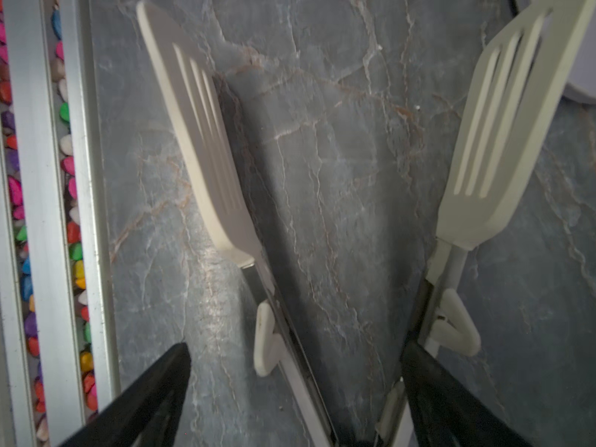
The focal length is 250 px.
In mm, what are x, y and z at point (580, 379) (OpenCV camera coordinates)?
(149, 77, 136)

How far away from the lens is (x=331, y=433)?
137mm

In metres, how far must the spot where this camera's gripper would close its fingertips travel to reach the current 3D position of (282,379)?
0.05

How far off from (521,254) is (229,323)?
0.16 metres

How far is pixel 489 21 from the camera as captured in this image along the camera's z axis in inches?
4.83

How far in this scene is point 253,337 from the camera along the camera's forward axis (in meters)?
0.14

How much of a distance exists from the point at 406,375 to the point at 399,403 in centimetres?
4.0

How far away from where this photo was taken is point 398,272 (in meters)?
0.13

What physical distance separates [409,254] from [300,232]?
57 millimetres

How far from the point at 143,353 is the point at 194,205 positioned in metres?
0.08

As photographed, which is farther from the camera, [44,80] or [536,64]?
[44,80]

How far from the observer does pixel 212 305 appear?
134mm

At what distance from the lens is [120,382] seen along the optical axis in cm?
13.8

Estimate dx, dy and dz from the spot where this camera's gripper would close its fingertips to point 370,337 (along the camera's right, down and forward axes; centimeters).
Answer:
(4.1, 0.9, 3.9)

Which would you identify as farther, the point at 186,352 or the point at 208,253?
the point at 208,253

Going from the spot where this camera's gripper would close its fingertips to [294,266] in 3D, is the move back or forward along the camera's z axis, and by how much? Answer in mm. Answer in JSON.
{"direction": "forward", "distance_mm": 36}

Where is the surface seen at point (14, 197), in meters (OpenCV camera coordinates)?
(-0.156, -0.013, 0.135)

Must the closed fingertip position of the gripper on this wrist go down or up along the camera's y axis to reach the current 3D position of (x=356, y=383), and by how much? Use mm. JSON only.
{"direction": "down", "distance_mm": 33}

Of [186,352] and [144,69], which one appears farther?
[144,69]

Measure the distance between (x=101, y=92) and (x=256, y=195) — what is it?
0.10m

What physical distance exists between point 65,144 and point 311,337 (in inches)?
6.48

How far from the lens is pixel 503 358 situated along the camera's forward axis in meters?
0.14

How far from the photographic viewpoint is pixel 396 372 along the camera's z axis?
136 millimetres

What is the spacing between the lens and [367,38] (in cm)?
12.4

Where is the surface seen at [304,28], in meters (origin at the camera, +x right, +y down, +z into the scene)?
(0.003, -0.092, 0.123)
